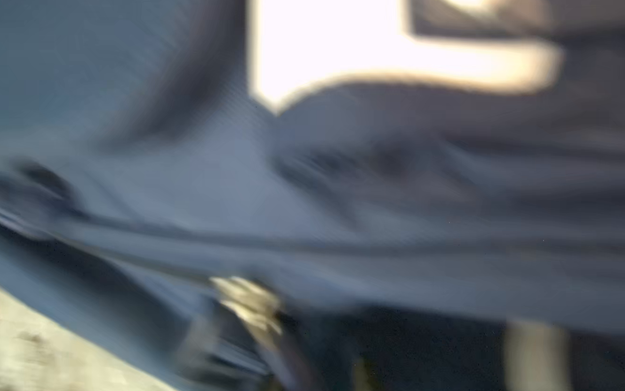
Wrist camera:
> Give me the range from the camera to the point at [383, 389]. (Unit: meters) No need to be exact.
0.08
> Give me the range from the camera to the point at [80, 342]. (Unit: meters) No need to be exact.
0.22
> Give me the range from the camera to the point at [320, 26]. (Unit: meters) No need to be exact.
0.06
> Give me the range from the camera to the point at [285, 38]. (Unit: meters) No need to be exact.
0.06
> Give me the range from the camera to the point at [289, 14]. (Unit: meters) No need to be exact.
0.06
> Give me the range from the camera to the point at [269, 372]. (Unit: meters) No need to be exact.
0.11
